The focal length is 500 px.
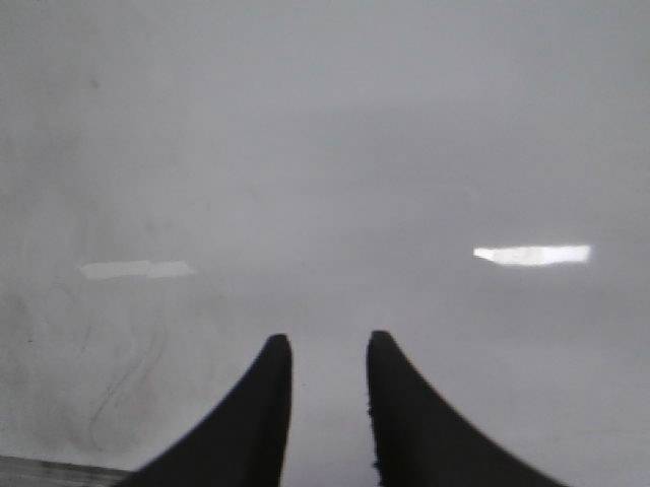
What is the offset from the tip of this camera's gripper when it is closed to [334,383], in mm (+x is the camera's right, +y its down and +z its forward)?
(2, 41, 125)

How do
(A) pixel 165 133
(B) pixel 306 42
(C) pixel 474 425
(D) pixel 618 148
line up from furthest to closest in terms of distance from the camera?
1. (A) pixel 165 133
2. (B) pixel 306 42
3. (D) pixel 618 148
4. (C) pixel 474 425

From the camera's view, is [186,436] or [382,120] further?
[382,120]

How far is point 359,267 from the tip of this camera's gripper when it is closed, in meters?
0.120

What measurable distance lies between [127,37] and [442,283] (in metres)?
0.197

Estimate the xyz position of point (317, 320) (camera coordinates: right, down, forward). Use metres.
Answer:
(-0.006, 0.043, 0.242)

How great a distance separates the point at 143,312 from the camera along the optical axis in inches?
10.35

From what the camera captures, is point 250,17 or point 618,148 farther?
point 250,17

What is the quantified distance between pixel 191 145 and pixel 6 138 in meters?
0.110

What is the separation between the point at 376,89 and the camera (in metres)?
0.226

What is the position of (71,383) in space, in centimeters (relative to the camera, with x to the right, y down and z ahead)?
(-14.2, 8.3, 27.6)

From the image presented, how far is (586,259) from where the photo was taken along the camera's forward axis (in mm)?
213

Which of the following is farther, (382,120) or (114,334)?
(114,334)

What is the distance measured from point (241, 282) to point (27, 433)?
160mm

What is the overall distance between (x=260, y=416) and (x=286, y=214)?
15.0 centimetres

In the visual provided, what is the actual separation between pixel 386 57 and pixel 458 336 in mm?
130

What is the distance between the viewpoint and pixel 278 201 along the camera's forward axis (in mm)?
241

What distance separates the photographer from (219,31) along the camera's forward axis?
0.788 feet

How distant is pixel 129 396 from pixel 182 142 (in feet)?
0.454

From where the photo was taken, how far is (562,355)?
21.9cm

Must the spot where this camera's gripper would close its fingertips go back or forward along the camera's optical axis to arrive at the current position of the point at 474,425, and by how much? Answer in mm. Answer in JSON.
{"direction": "back", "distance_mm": 44}

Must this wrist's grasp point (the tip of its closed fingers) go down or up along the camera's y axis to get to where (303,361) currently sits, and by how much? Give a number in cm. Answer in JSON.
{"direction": "down", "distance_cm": 3.2}

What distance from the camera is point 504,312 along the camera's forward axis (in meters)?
0.222

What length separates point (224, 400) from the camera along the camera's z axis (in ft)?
0.286

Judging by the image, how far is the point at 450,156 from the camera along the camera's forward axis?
22.1cm

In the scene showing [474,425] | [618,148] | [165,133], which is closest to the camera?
[474,425]

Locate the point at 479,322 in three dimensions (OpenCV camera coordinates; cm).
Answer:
(6.8, 4.0, 22.5)
